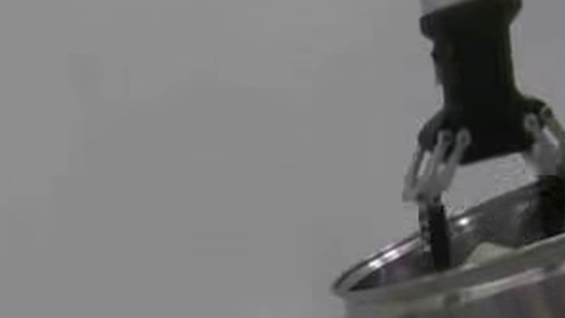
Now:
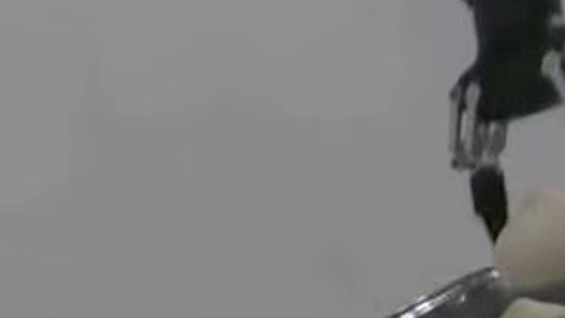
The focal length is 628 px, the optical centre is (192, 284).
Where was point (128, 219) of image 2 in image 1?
[107, 172]
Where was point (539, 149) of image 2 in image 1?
hidden
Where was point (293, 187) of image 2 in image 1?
[271, 141]
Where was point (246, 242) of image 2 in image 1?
[224, 195]
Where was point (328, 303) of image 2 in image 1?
[304, 256]
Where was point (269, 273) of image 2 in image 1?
[246, 226]
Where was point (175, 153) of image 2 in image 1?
[154, 105]
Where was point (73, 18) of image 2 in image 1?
out of view
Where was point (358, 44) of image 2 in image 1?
out of view
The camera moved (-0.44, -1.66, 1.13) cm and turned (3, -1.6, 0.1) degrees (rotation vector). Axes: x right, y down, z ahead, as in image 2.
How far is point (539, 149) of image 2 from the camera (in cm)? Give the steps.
Match in image 1: hidden, so can't triangulate
Estimated depth ≈ 71.4 cm
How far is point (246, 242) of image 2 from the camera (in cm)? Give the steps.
Match in image 1: (224, 195)
Lens distortion: small
Without the rotation = (224, 195) rotated by (-3, 1.6, -0.1) degrees = (241, 228)
Shift in y = 228 − 242 = -14 px
Pixels from centre = 228 − 284 = -56 px
Depth = (focal length × move down − pixels from centre × move ahead) / shift = (628 × (-1.66) − (-56) × 1.13) / (-14) = (-1042.48 − (-63.28)) / (-14) = -979.2 / (-14) = 69.9 cm
